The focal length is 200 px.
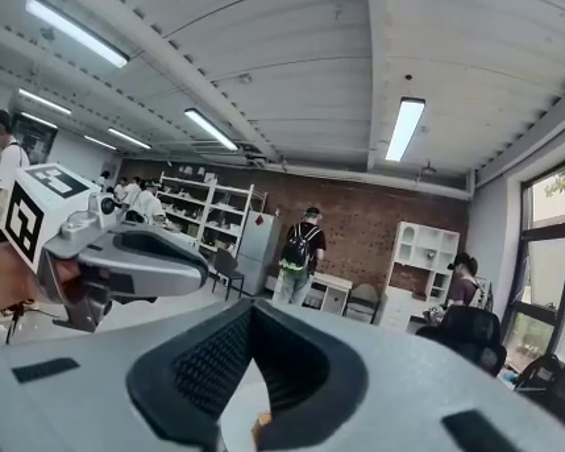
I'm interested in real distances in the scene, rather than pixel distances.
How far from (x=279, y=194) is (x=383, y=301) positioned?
278.6 centimetres

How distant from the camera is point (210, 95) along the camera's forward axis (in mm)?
2137

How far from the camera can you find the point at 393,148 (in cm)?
211.4

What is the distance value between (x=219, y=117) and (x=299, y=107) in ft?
4.956

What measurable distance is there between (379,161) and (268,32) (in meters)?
2.871

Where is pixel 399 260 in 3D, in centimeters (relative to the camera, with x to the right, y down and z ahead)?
(191.3, 58.2, 309.7)

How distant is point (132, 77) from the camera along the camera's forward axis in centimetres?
191.5

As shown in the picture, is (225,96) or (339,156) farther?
(339,156)

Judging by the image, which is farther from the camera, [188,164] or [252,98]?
[188,164]

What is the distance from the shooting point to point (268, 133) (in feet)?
10.908

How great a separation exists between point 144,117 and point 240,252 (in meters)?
3.566

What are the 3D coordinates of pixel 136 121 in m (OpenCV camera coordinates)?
(-3.504, -2.484, 3.606)

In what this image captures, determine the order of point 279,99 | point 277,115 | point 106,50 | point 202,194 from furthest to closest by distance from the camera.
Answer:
point 202,194, point 277,115, point 279,99, point 106,50

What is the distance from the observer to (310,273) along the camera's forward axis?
2.740m

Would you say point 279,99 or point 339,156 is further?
point 339,156

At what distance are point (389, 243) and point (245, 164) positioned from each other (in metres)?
3.449

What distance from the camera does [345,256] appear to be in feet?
12.060

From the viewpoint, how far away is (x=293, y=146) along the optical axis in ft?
12.288

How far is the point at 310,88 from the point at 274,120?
1.007 m

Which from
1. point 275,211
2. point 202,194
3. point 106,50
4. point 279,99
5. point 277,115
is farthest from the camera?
point 202,194

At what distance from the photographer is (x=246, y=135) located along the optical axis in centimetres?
313.0

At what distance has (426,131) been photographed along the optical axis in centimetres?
209.0

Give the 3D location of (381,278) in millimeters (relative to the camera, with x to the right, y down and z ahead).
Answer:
(1763, 953, 3433)
